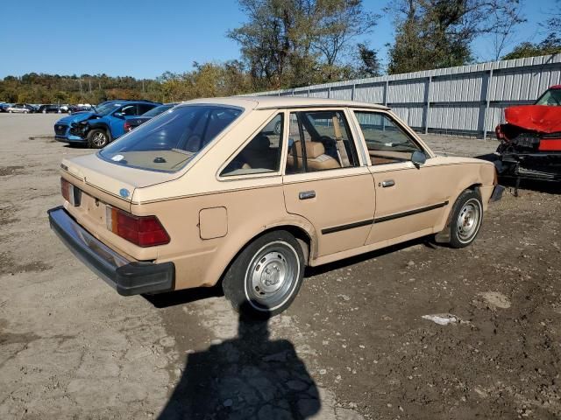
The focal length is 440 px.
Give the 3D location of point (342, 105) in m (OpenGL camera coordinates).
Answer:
(0.54, 0.92, -3.85)

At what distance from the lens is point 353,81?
2117cm

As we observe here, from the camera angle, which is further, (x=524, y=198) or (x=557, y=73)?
(x=557, y=73)

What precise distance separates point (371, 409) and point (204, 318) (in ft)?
4.85

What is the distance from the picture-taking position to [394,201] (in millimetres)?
4043

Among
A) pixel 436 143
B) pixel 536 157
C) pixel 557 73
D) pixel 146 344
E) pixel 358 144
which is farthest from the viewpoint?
pixel 436 143

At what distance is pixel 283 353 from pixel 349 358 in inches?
17.5

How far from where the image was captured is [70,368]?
2.76 metres

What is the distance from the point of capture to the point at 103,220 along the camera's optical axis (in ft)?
10.3

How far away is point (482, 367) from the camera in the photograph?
113 inches

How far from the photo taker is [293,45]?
42.4m

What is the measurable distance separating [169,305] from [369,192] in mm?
1943

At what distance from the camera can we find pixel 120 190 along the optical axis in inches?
111

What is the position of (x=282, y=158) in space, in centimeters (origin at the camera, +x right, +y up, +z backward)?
(2, 39, -332)

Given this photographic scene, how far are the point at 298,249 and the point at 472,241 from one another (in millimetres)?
2722

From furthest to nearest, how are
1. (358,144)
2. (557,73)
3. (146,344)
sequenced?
(557,73), (358,144), (146,344)

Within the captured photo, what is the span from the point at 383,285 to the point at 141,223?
7.77 feet

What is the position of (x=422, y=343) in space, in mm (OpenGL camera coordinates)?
(1012, -956, -3133)

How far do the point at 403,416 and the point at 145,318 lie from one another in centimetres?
202

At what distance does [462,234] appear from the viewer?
5.05 m

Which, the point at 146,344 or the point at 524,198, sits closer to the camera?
the point at 146,344

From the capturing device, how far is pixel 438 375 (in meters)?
2.77
